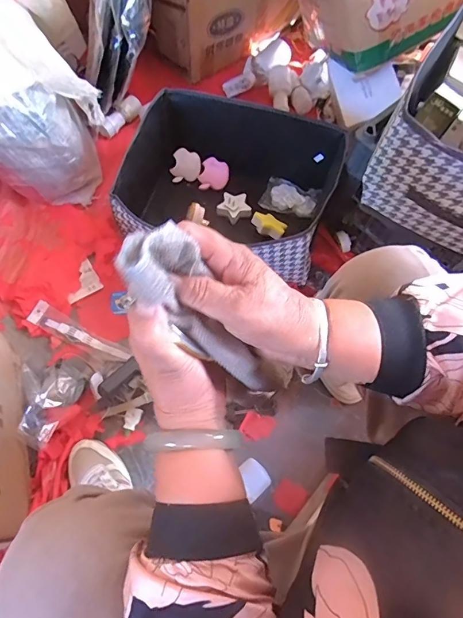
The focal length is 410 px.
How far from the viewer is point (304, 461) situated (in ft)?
2.527

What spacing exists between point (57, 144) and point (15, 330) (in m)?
0.385

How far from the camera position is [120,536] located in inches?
12.33

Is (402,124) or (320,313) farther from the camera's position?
(402,124)

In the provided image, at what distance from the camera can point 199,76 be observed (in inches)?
45.19

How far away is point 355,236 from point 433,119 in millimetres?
290

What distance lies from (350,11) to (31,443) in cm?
101.4

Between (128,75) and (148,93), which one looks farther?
(148,93)

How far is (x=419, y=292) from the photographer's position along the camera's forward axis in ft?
1.024

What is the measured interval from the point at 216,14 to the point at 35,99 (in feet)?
1.878

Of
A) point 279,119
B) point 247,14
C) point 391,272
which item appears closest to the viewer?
point 391,272

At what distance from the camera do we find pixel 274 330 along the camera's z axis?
0.271 metres

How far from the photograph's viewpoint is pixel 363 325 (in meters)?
0.290

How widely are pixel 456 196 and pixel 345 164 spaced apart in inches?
11.56

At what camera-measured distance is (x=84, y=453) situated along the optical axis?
0.721m

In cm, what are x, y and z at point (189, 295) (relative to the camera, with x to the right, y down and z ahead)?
(-2.7, -0.9, 26.9)

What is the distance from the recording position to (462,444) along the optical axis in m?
0.234

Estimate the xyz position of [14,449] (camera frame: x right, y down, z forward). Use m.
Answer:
(-0.351, 0.226, 0.658)

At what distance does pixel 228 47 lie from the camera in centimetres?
114.4

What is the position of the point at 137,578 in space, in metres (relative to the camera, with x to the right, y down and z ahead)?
(-0.062, 0.177, 0.269)

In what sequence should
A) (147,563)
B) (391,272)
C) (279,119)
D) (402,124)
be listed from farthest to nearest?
(279,119) → (402,124) → (391,272) → (147,563)

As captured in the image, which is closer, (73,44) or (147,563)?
(147,563)

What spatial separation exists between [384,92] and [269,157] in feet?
0.970
